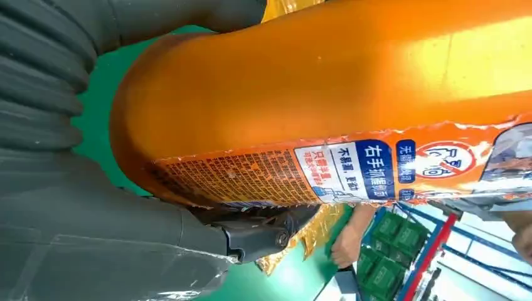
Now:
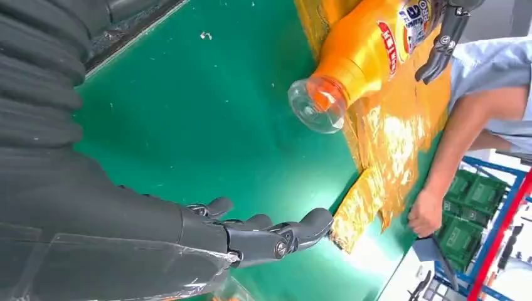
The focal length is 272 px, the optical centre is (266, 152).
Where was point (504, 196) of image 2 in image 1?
[425, 241]
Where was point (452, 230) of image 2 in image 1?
[379, 269]
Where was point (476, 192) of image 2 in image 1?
[403, 235]
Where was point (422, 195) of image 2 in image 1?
[346, 230]
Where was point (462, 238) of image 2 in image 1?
[387, 277]
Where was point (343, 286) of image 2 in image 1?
out of view
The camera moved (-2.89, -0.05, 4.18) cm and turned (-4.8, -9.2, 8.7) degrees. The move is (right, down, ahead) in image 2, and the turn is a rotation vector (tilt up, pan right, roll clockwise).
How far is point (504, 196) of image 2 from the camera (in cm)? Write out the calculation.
Same point in image 1: (425, 241)
Lens distortion: small
With the camera's turn undone = (425, 241) rotated by (4.8, 9.2, -8.7) degrees = (497, 195)
Shift in x = 497 - 504 = -7 px, too small to triangulate
Estimated depth: about 267.3 cm
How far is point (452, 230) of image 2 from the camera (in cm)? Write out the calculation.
Same point in image 1: (379, 269)
Lens distortion: small
With the camera's turn undone = (379, 269) rotated by (4.8, 9.2, -8.7) degrees = (446, 229)
Shift in x = 446 - 452 = -6 px, too small to triangulate
Estimated depth: about 261.7 cm
